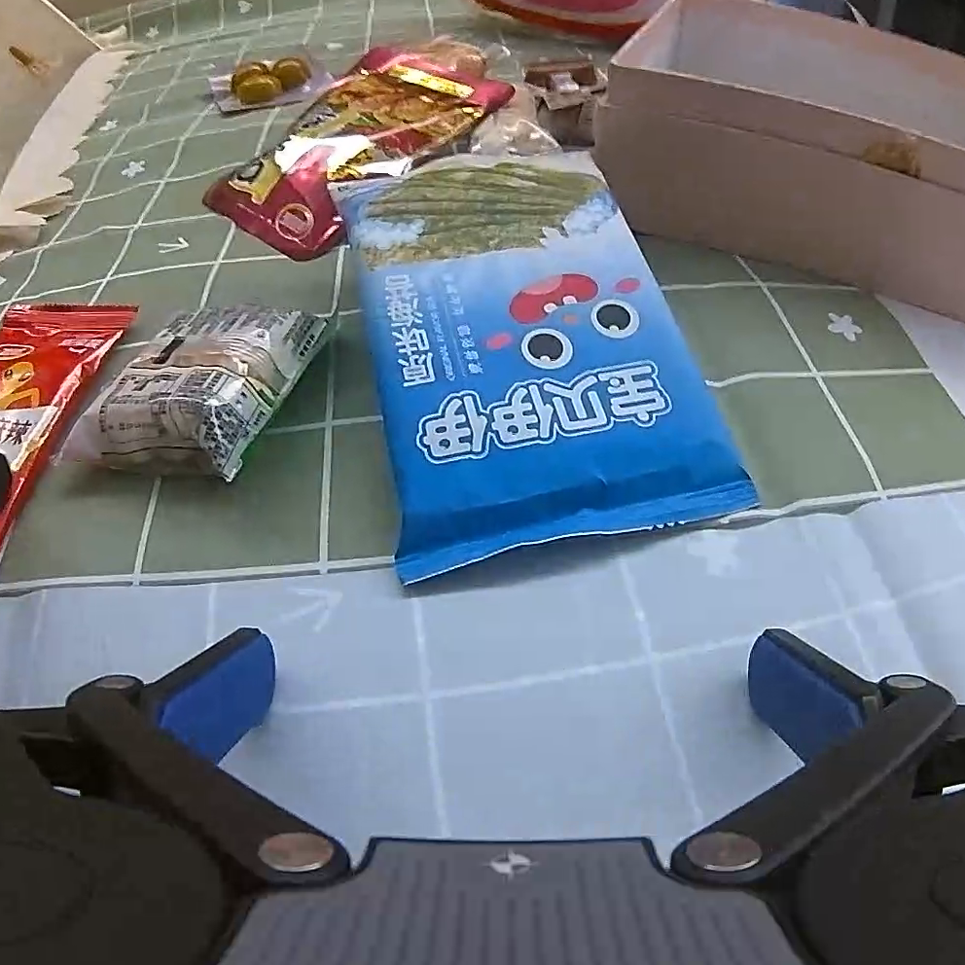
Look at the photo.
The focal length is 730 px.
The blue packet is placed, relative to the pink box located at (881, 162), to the left in this shot.
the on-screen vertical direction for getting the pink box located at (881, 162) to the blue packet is down
